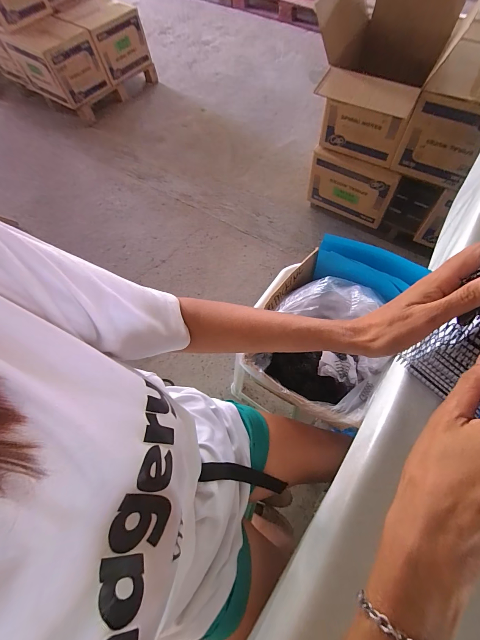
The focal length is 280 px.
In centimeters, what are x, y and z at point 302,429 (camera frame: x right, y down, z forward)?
(13.3, 22.6, 56.3)

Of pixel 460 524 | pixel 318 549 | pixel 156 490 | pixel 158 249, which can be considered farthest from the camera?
pixel 158 249

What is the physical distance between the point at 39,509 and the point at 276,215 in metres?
1.55

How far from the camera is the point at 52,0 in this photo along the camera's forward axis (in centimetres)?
153.4

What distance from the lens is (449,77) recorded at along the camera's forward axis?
790 millimetres

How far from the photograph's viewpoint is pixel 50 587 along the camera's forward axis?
16.8 centimetres

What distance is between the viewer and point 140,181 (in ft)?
5.45

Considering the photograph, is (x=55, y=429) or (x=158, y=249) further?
(x=158, y=249)

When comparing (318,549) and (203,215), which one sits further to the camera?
(203,215)

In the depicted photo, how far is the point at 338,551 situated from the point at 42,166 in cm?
221.5

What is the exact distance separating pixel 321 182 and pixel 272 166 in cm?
48.8

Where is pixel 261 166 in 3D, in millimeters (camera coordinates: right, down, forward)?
(142, -902, 1657)

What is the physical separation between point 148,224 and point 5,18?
114.7 cm

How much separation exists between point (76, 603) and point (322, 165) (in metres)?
1.41

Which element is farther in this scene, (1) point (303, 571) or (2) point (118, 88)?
(2) point (118, 88)

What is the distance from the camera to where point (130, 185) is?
1655 millimetres

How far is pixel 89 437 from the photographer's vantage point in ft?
0.67

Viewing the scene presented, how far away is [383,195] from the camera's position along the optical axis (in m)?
1.16

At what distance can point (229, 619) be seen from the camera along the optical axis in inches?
16.54

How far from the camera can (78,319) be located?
0.24m

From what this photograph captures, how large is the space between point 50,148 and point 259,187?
1.24 metres

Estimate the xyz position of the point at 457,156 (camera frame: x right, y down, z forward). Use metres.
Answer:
(0.750, -0.559, 0.891)

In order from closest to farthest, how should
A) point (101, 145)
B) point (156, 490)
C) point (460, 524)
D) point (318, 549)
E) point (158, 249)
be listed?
point (460, 524), point (156, 490), point (318, 549), point (158, 249), point (101, 145)
